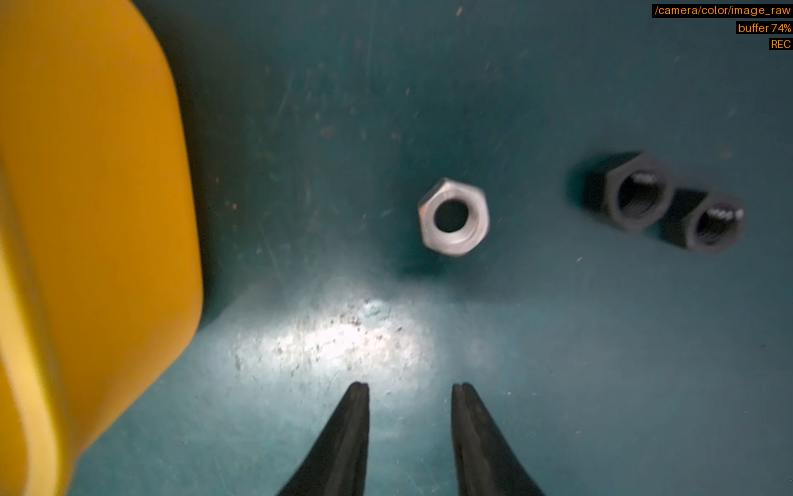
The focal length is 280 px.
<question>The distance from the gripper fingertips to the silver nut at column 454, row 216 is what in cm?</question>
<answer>6.7 cm</answer>
